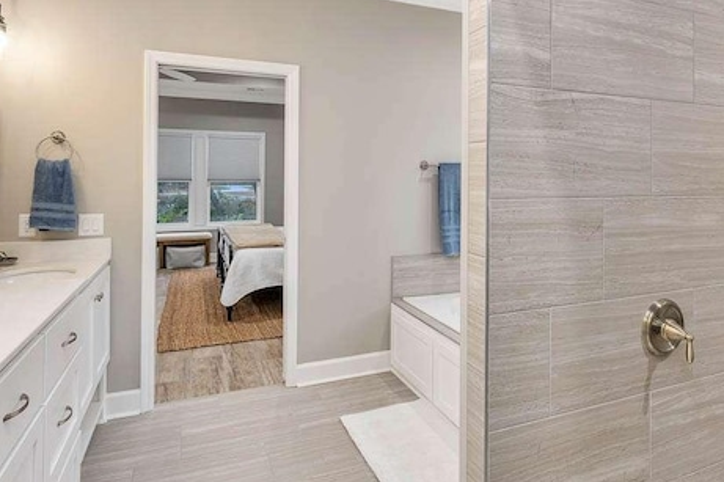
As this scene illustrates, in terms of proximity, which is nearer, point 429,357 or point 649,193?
point 649,193

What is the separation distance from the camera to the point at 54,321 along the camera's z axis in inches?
56.9

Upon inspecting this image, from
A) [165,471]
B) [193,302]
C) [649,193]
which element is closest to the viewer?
[649,193]

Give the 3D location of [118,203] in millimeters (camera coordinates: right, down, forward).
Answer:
(-1437, -231, 2538)

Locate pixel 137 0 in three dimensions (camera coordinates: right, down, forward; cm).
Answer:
(-133, -142, 244)

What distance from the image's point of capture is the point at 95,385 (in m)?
2.11

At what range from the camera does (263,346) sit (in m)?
3.72

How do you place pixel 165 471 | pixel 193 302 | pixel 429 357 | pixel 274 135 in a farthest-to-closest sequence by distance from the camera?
pixel 274 135 → pixel 193 302 → pixel 429 357 → pixel 165 471

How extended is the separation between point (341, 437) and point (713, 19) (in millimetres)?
2391

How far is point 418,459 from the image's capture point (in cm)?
224

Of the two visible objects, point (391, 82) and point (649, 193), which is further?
point (391, 82)

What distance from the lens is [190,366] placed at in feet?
10.8

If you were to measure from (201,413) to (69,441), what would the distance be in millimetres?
1086

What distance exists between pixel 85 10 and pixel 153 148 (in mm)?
843

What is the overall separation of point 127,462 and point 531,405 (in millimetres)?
2044

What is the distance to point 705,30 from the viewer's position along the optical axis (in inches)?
46.7

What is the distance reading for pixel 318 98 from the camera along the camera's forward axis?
2870mm

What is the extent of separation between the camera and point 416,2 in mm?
3042

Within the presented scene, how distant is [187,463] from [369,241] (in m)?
1.69

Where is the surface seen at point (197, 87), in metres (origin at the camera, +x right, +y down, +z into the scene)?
(-2.50, -2.34, 6.36)

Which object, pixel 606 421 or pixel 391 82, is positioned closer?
pixel 606 421

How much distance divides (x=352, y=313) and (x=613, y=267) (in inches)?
85.2

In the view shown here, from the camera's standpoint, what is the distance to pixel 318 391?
293 centimetres
